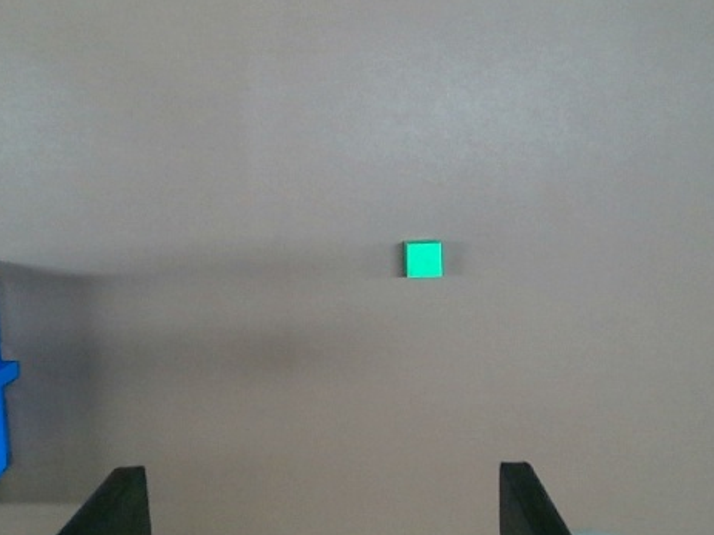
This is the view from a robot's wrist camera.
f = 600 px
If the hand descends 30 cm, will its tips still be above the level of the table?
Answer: yes
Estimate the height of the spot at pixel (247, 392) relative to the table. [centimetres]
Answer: about 0.0 cm
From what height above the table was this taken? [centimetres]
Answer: about 63.1 cm
